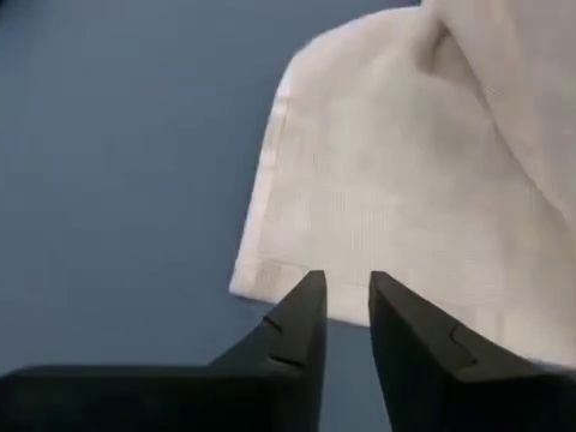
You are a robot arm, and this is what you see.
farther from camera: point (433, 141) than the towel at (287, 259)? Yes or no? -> Yes
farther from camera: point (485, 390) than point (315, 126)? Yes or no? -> No
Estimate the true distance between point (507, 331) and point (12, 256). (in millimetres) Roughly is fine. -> 184 mm
